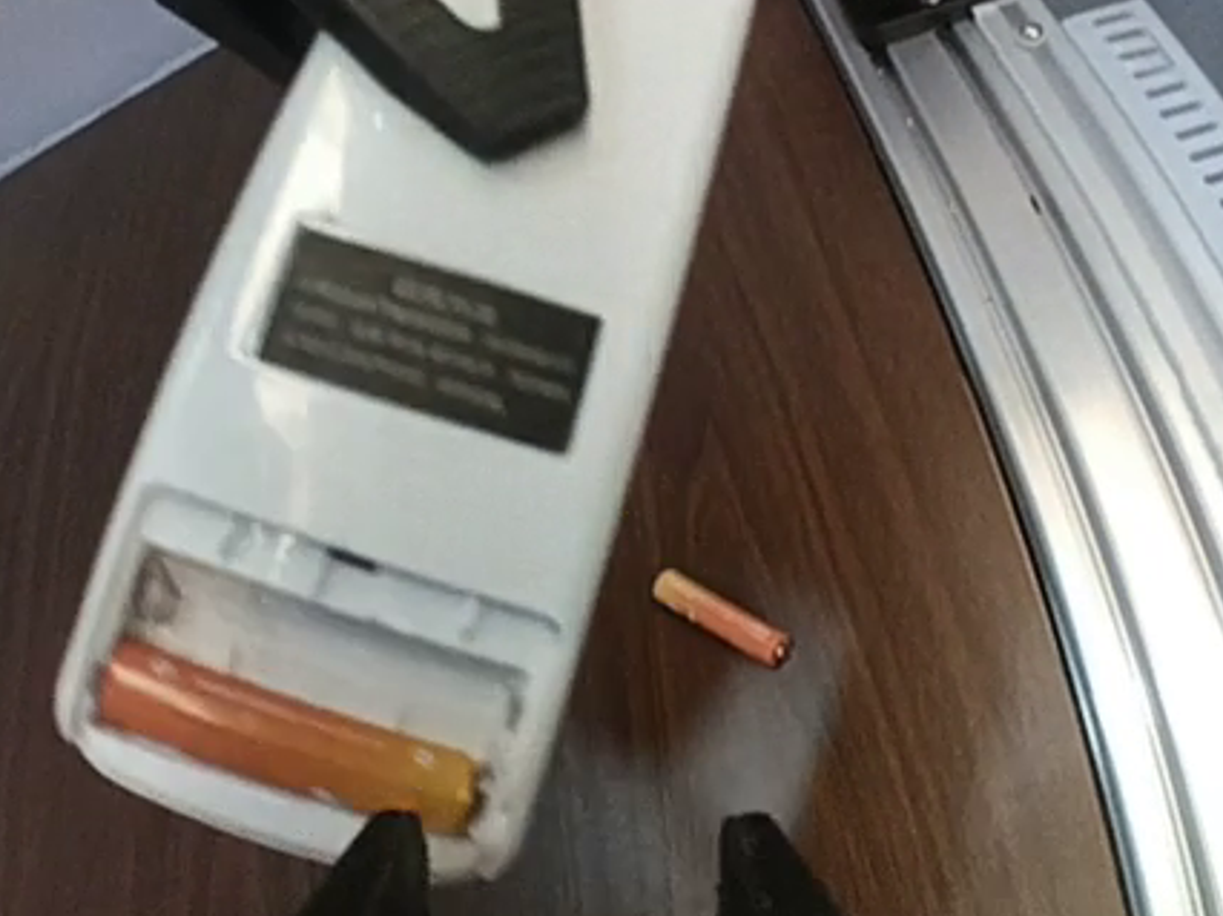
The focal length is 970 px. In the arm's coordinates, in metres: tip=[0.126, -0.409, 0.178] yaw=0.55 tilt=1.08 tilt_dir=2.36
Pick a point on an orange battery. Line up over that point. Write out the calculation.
Orange battery: pixel (279, 742)
Going straight down, the gripper lands at: (834, 897)
Gap right in the image ~ -0.026 m
Gap up in the image ~ 0.010 m
Image right, in the arm's axes = (cos(yaw), sin(yaw)) = (cos(0.55), sin(0.55)) = (0.853, 0.523)
Image up, in the arm's axes = (-sin(yaw), cos(yaw)) = (-0.523, 0.853)
Move = gap right * image right + gap up * image up = -0.026 * (0.853, 0.523) + 0.010 * (-0.523, 0.853) = (-0.027, -0.005) m
Target = tip + move = (0.126, -0.409) + (-0.027, -0.005) = (0.099, -0.414) m
Length of the move = sqrt((-0.027)**2 + (-0.005)**2) = 0.027 m
Already lined up (within 0.02 m)? 0.027 >= 0.02, so no
